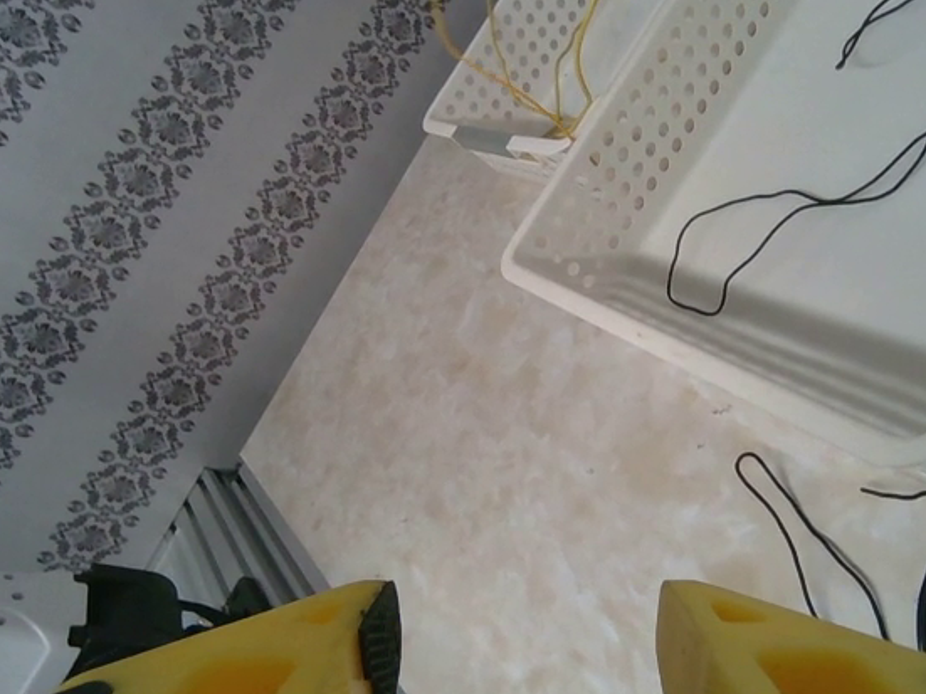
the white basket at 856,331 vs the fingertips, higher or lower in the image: Higher.
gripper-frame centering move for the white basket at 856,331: Right 16 cm and down 5 cm.
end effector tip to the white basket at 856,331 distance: 27 cm.
